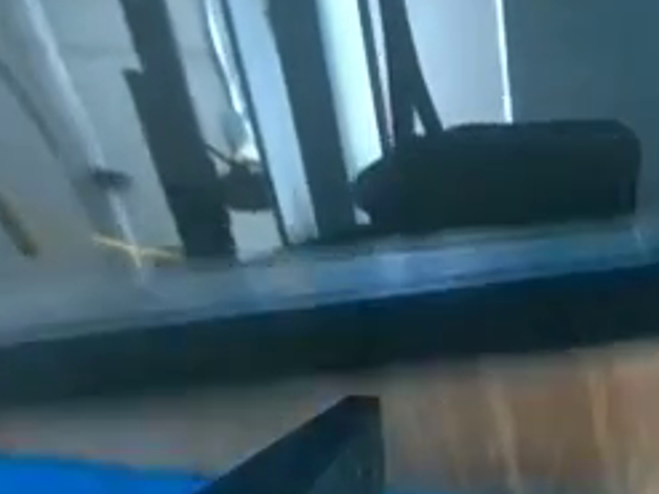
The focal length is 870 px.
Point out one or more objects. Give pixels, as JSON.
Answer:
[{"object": "black case", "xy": [433, 38]}]

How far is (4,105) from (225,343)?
39 mm

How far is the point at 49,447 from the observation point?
120 mm

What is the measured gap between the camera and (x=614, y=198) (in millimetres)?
105

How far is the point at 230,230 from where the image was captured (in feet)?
0.376

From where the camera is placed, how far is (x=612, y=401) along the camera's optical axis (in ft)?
0.357

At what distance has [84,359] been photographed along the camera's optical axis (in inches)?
4.67

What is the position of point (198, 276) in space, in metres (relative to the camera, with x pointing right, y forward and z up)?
(-0.016, 0.115, -0.004)

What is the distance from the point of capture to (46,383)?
0.391ft

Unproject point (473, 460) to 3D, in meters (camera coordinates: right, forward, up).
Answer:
(0.019, 0.113, -0.028)

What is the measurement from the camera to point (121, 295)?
11.7cm

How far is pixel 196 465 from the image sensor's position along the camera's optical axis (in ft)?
0.387
